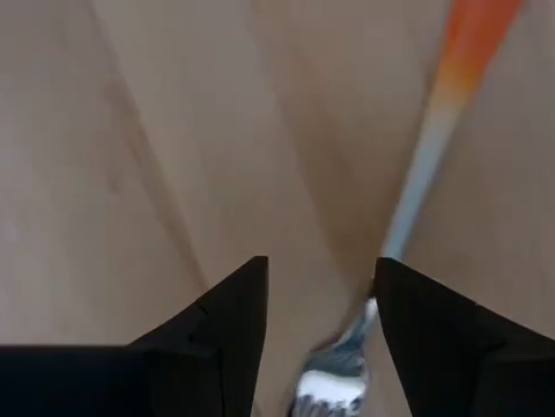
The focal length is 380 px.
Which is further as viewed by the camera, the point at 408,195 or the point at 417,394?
the point at 408,195

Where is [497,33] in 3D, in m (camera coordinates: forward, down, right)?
(0.121, -0.058, 0.073)

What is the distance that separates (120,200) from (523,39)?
0.149 m

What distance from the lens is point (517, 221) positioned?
129mm

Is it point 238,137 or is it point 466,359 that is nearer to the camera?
point 466,359

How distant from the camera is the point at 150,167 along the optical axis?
134mm

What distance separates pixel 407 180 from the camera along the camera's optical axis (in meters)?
0.129

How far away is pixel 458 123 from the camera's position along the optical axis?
0.126 m

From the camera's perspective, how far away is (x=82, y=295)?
143 millimetres

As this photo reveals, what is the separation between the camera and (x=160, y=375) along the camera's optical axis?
0.124 feet

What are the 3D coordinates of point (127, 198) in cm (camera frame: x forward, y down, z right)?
(13.7, -0.4, -5.4)

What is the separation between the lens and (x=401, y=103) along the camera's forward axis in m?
0.126

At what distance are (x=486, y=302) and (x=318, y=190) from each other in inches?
2.93

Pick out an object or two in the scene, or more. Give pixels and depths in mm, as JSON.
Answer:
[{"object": "orange-handled fork", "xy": [429, 152], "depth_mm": 128}]

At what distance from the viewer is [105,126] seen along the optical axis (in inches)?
5.26

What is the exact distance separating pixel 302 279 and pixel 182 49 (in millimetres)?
90
